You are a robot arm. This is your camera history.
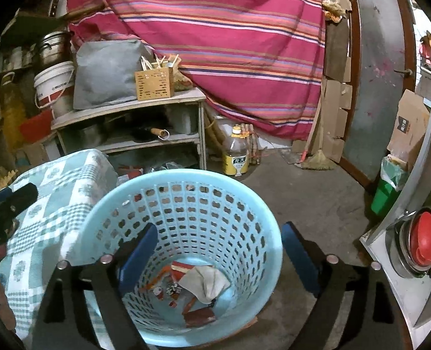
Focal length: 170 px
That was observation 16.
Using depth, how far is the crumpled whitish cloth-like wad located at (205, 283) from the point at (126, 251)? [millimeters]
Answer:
287
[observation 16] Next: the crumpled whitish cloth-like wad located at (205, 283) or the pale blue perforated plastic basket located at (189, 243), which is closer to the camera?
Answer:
crumpled whitish cloth-like wad
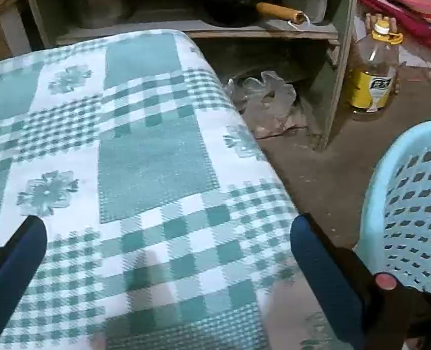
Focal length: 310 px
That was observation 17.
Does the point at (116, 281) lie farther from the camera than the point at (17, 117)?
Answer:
No.
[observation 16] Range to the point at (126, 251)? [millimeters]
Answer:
81
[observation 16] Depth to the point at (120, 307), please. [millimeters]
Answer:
44
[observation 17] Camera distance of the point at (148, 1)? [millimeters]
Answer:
765
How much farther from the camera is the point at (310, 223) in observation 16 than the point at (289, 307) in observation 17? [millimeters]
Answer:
649
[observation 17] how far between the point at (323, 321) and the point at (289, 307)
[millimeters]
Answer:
20
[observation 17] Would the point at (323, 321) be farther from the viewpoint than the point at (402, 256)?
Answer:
No.
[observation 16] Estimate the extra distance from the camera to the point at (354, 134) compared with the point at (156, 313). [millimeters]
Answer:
801
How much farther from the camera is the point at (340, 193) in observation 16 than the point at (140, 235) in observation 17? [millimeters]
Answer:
799
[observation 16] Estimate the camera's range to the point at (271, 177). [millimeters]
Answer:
1140
